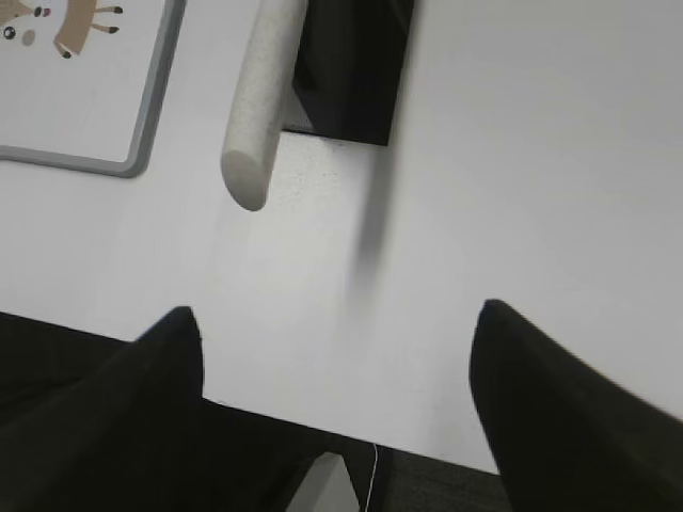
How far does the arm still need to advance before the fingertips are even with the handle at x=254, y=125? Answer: About 105 millimeters
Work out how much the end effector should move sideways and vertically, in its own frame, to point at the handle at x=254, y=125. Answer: Left 31 millimeters; up 28 millimeters
